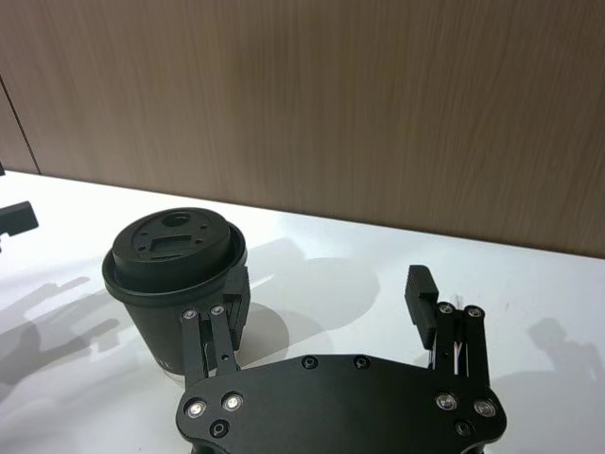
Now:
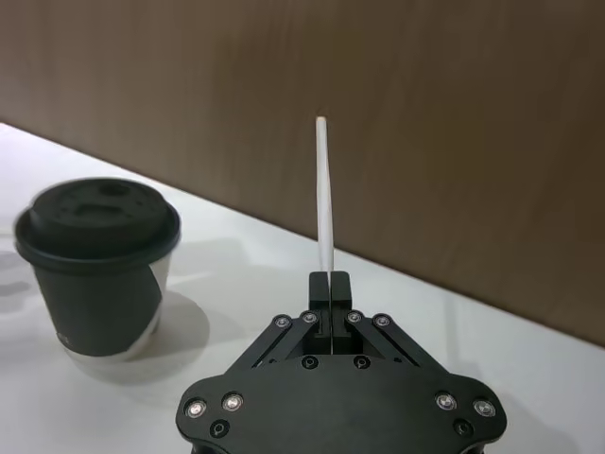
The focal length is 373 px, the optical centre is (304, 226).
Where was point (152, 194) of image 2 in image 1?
[212, 216]
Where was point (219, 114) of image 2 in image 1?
[246, 123]
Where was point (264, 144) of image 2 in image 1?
[294, 141]
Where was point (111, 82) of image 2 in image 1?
[138, 116]
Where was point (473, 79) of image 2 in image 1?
[495, 28]
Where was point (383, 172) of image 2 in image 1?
[418, 143]
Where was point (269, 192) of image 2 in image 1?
[309, 186]
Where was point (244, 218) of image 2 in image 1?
[290, 216]
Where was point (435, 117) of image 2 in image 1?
[462, 76]
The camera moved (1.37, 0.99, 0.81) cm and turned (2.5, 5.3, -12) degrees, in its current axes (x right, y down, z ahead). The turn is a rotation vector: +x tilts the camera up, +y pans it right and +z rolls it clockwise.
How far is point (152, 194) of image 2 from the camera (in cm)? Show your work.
Match in image 1: (212, 216)
Lens distortion: small
Without the rotation = (212, 216) rotated by (-2.5, -5.3, 12) degrees = (177, 209)
Disparity in x = 177 - 152 = 25 px
Pixels from centre = 177 - 304 = -127 px
Depth = (focal length × move right - pixels from centre × move ahead) / disparity = (373 × 1.37 - (-127) × 0.81) / 25 = (511.01 - (-102.87)) / 25 = 613.88 / 25 = 24.6 cm
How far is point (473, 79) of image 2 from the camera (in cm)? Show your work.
Match in image 1: (495, 28)
Lens distortion: small
Without the rotation = (495, 28) rotated by (-2.5, -5.3, 12) degrees = (483, 94)
Disparity in y = 94 - 79 = 15 px
Pixels from centre = 94 - 226 = -132 px
Depth = (focal length × move down - pixels from centre × move ahead) / disparity = (373 × 0.99 - (-132) × 0.81) / 15 = (369.27 - (-106.92)) / 15 = 476.19 / 15 = 31.7 cm
